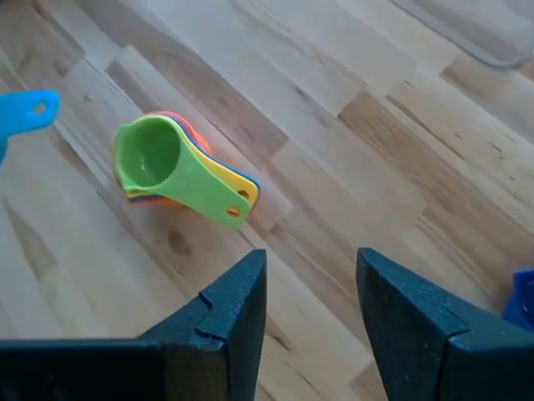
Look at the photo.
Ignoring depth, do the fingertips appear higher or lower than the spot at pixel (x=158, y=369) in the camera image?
higher

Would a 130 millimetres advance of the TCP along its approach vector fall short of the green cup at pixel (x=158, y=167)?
yes

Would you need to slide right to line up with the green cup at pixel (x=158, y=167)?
no

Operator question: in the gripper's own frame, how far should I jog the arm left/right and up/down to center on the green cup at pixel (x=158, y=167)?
125 millimetres to the left and 32 millimetres down

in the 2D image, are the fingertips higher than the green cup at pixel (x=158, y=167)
no

